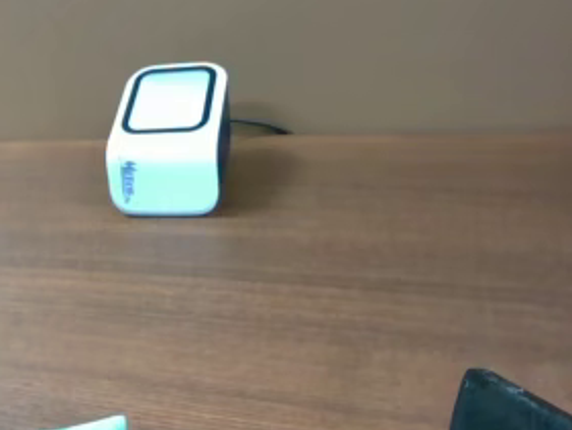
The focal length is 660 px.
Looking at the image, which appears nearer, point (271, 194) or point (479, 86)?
point (271, 194)

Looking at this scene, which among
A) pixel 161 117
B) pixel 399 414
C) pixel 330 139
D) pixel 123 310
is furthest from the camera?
pixel 330 139

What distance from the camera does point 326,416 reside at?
0.343 m

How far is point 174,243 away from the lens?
48.6 centimetres

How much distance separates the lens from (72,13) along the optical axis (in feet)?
1.977

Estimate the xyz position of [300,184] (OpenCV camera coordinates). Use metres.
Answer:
(0.009, -0.025, 0.556)

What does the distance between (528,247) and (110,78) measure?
1.300 feet

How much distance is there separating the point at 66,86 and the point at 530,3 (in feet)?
1.388

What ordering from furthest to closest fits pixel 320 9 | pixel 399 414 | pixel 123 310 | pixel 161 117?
1. pixel 320 9
2. pixel 161 117
3. pixel 123 310
4. pixel 399 414

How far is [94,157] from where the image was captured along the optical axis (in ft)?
2.058

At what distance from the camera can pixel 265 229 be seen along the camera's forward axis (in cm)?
49.8

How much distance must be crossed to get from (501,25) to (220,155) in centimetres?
25.7

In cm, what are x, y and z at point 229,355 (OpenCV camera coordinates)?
(-3.3, 7.8, 38.1)

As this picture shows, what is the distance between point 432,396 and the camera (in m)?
0.354

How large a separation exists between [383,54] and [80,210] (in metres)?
0.296

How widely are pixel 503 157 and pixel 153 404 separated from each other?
1.179ft

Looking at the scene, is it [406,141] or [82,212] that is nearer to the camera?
[82,212]

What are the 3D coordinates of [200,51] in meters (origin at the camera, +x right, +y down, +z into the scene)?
(-0.080, -0.153, 0.613)

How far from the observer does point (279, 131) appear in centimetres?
64.6

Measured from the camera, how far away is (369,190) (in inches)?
21.24

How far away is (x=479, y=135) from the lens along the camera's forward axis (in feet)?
2.008

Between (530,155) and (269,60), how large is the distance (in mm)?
227
